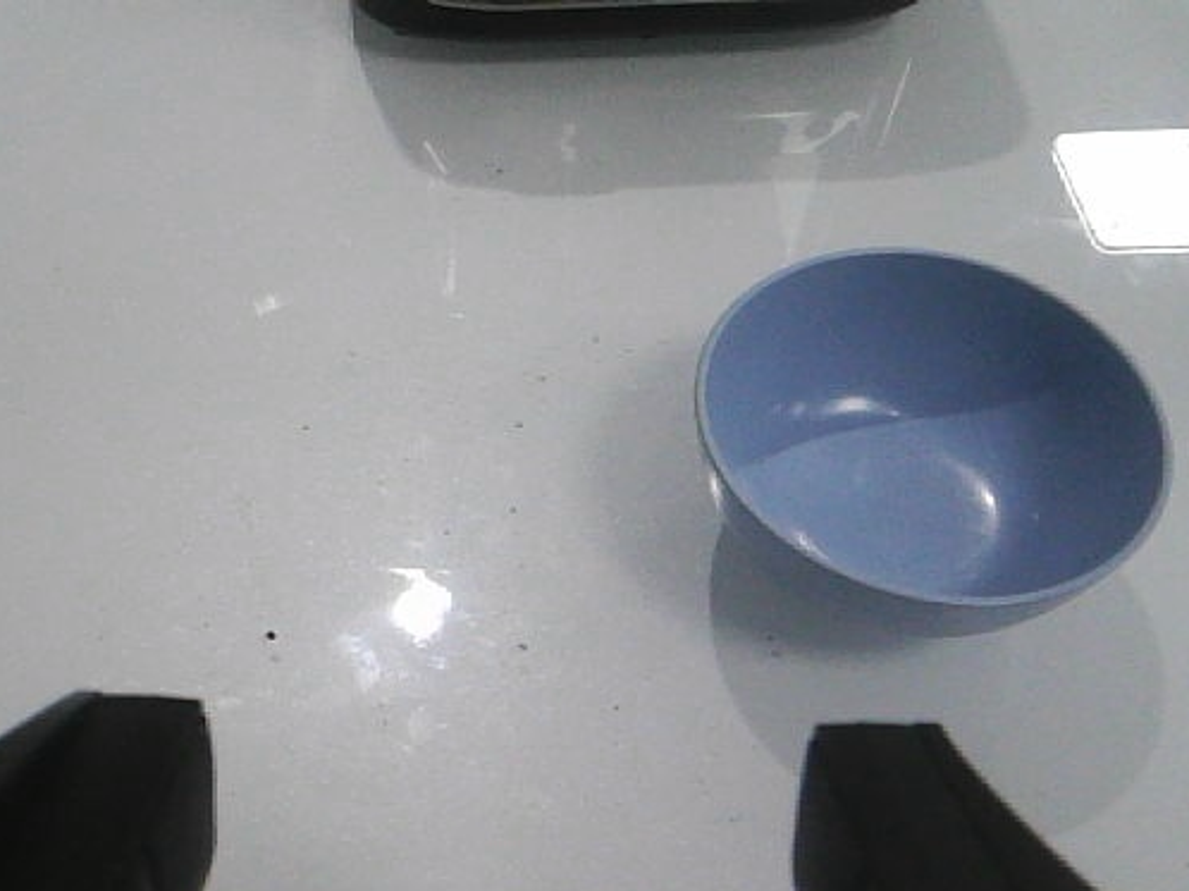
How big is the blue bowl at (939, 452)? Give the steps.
True size ≈ 13.0 cm
Opposite edges: (702, 356), (1151, 525)
Size in pixels = √((1151 − 702)² + (525 − 356)²) = 480 px
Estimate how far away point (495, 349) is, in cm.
42.9
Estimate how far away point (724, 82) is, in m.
0.516
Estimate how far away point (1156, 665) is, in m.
0.357
